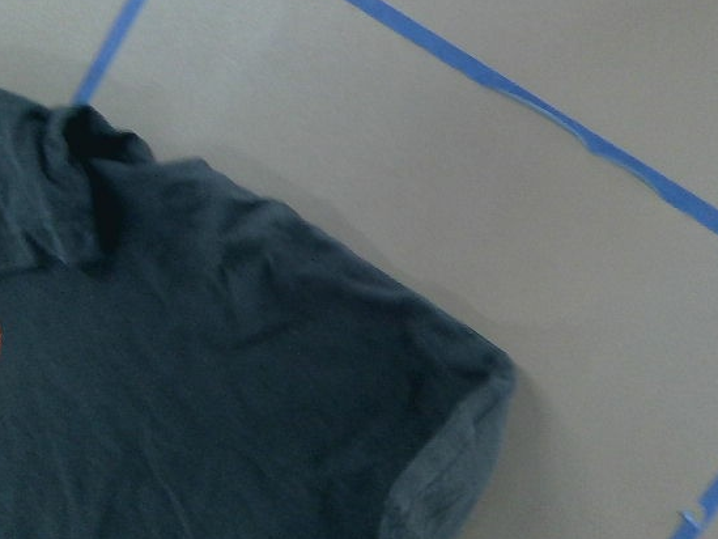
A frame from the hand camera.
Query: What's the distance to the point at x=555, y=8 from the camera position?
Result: about 30.5 cm
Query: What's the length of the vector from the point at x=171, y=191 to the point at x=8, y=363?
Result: about 12.5 cm
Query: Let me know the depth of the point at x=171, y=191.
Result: about 32.0 cm
